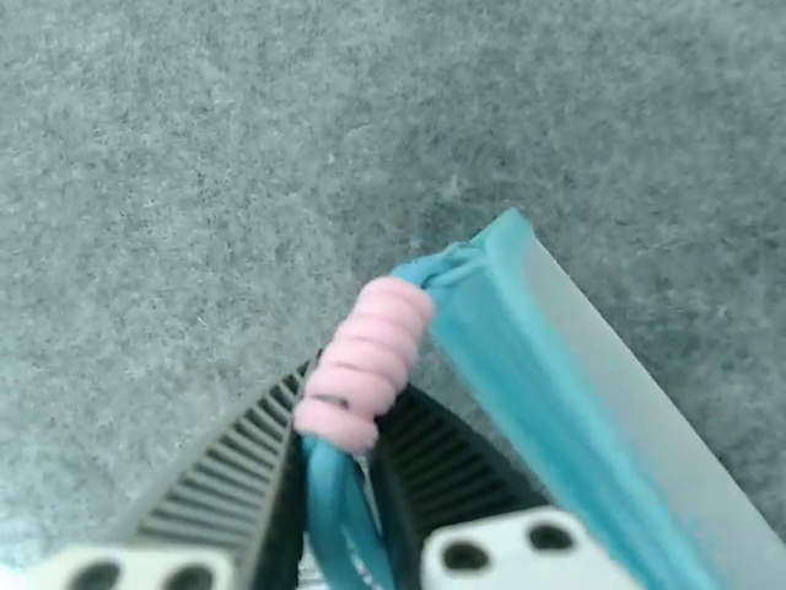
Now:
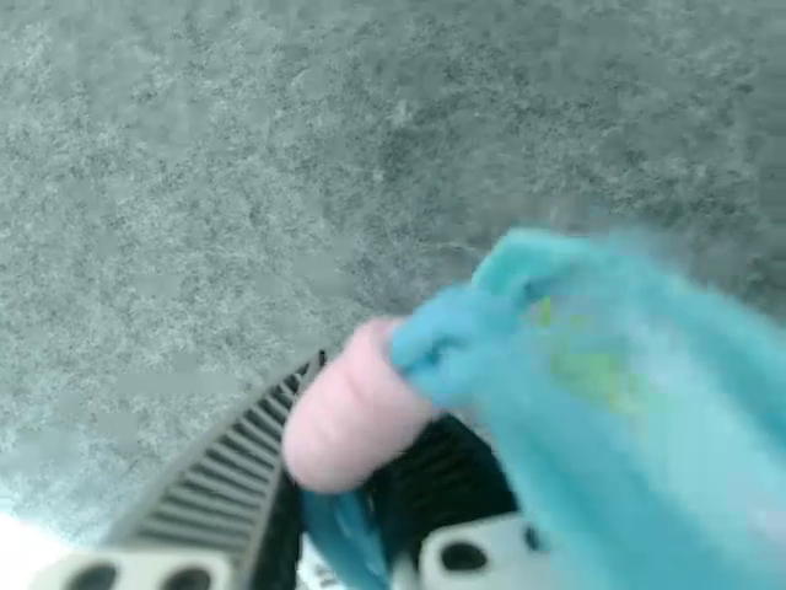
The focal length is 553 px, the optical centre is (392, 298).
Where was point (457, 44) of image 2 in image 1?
[517, 138]
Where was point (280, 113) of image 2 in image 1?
[333, 159]
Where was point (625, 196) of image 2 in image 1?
[648, 317]
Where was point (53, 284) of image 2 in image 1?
[51, 270]
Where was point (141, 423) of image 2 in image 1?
[102, 439]
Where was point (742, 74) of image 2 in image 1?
[773, 229]
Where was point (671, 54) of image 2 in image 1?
[712, 196]
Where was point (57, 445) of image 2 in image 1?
[1, 443]
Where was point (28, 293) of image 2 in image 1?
[20, 273]
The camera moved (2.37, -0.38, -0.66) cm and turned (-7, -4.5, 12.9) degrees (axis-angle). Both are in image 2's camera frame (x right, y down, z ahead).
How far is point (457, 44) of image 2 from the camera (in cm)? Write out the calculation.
Match in image 1: (517, 138)
Lens distortion: small
Corrected for the turn = (517, 138) rotated by (7, 4.5, -12.9) degrees = (521, 27)
Parallax in x = 521 − 457 = 64 px
Pixels from centre = 521 − 392 = 129 px
Depth = (focal length × move right − pixels from centre × move ahead) / parallax = (553 × 2.37 − 129 × (-0.66)) / 64 = (1310.61 − (-85.14)) / 64 = 1395.75 / 64 = 21.8 cm
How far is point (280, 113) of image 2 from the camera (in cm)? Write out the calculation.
Match in image 1: (333, 159)
Lens distortion: small
Corrected for the turn = (333, 159) rotated by (7, 4.5, -12.9) degrees = (337, 99)
Parallax in x = 337 − 280 = 57 px
Pixels from centre = 337 − 392 = -55 px
Depth = (focal length × move right − pixels from centre × move ahead) / parallax = (553 × 2.37 − (-55) × (-0.66)) / 57 = (1310.61 − 36.3) / 57 = 1274.31 / 57 = 22.4 cm
